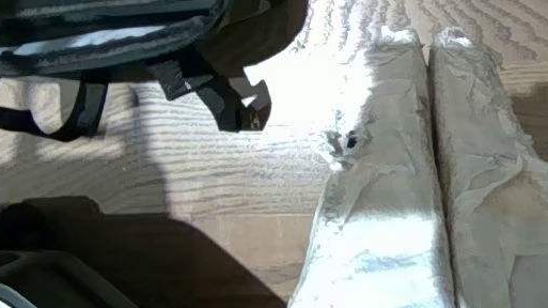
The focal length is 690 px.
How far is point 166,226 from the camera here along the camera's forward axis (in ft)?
2.15

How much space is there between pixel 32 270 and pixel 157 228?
221 mm

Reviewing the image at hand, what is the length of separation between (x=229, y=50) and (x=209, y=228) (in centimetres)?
16.1

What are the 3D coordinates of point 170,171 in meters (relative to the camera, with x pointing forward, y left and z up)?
(0.647, 0.091, -0.015)

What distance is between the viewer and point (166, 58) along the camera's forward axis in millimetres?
501

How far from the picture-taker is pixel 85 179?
2.172 feet

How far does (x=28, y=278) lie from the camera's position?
42.9cm

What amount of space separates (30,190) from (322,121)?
0.908 ft

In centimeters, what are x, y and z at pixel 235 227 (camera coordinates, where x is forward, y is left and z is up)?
(64.3, 3.2, -6.5)

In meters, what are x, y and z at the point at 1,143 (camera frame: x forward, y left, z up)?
(0.672, 0.246, 0.011)

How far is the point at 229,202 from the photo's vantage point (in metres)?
0.64

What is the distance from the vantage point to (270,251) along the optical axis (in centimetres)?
64.0

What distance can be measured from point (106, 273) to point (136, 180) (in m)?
0.09

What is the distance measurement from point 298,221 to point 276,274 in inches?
2.07

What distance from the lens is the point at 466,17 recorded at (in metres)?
0.58

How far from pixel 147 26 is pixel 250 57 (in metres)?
0.17

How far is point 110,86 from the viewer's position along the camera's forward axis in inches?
25.44

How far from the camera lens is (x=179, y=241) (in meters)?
0.65
